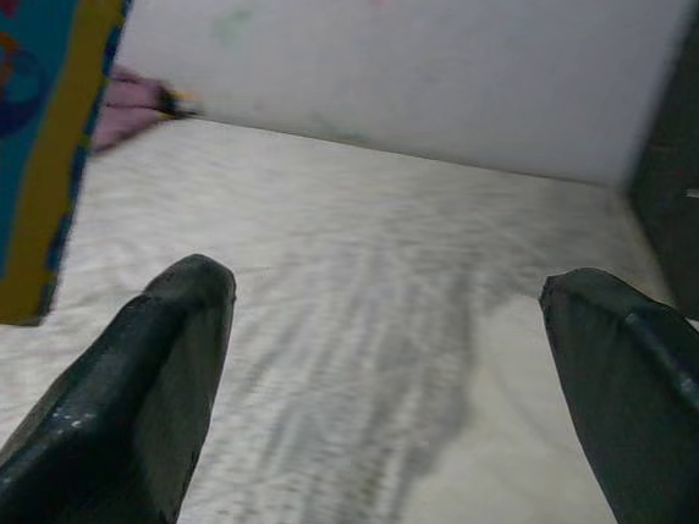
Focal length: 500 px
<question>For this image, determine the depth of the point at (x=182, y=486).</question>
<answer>7.7 cm</answer>
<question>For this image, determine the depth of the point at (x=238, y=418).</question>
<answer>58.8 cm</answer>
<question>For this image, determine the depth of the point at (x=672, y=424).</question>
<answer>6.3 cm</answer>
